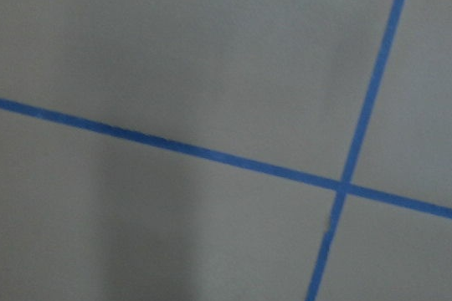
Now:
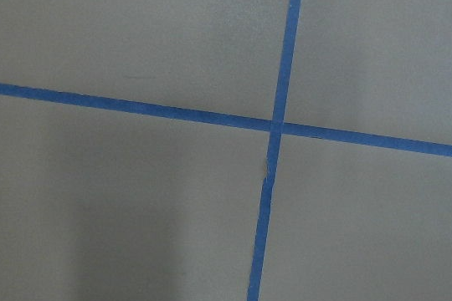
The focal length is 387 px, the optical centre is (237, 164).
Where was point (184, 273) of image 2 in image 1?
[196, 269]
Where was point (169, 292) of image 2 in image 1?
[180, 285]
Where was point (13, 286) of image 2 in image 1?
[28, 265]
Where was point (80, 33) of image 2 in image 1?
[113, 18]
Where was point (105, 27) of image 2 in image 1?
[139, 14]
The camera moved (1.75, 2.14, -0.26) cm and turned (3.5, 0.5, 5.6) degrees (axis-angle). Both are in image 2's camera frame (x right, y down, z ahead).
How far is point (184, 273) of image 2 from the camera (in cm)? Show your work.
Match in image 1: (196, 269)
Lens distortion: small
Corrected for the turn = (196, 269) rotated by (-3.5, -0.5, -5.6) degrees = (204, 299)
Disparity in y = 299 - 273 = 26 px
Pixels from centre = 299 - 164 = 135 px
Depth = (focal length × move down - pixels from centre × move ahead) / disparity = (387 × 2.14 - 135 × (-0.26)) / 26 = (828.18 - (-35.1)) / 26 = 863.28 / 26 = 33.2 cm
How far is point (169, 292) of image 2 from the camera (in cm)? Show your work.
Match in image 1: (180, 285)
Lens distortion: small
Corrected for the turn = (180, 285) rotated by (-3.5, -0.5, -5.6) degrees = (189, 317)
Disparity in y = 317 - 292 = 25 px
Pixels from centre = 317 - 164 = 153 px
Depth = (focal length × move down - pixels from centre × move ahead) / disparity = (387 × 2.14 - 153 × (-0.26)) / 25 = (828.18 - (-39.78)) / 25 = 867.96 / 25 = 34.7 cm
